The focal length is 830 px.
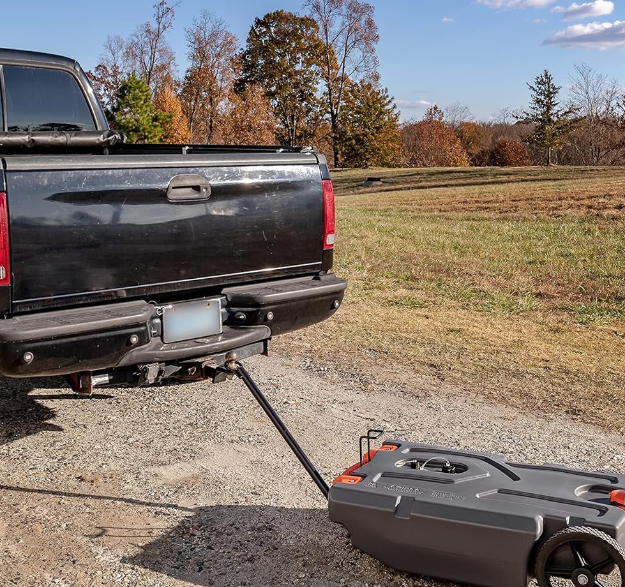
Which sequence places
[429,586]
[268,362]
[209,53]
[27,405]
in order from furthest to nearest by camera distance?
[209,53]
[268,362]
[27,405]
[429,586]

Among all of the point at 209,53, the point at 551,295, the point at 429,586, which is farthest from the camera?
the point at 209,53

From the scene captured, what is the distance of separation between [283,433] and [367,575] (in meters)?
0.82

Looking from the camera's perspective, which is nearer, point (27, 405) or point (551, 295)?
point (27, 405)

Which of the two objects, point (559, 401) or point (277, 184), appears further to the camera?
point (559, 401)

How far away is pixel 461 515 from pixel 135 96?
119 ft

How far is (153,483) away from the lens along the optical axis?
4.19 meters

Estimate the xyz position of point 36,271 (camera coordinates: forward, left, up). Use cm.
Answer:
(359, 119, 10)

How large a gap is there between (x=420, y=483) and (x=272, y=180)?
6.21 feet

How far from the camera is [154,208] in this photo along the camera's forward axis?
3.92 meters

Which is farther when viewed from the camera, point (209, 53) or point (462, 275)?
point (209, 53)

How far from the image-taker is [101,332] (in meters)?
3.68

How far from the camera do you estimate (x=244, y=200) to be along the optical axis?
4.29 metres

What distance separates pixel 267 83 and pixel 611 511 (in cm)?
4879

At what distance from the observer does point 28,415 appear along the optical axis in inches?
204

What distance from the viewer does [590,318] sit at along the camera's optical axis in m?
8.01

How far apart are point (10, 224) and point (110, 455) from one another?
5.25 ft

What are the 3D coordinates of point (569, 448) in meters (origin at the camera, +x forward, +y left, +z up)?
(4.63, -1.43, -0.85)

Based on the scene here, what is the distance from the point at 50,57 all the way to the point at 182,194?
2566 millimetres

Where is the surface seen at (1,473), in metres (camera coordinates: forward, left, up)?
(4.34, 1.60, -0.92)

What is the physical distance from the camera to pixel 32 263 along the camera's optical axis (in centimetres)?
357

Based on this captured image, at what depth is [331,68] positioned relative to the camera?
51.1m

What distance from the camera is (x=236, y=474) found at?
4.30m
